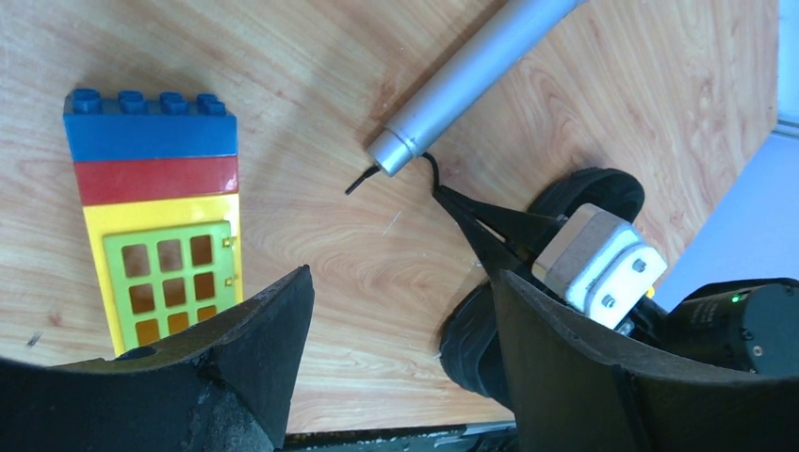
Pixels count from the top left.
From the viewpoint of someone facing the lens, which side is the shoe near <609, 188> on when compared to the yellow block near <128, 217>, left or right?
left

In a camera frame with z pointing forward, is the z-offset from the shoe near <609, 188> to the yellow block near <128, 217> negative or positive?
negative

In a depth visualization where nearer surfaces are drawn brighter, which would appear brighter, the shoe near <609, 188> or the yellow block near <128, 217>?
the yellow block

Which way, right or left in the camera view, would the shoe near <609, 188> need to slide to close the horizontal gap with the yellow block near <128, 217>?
left

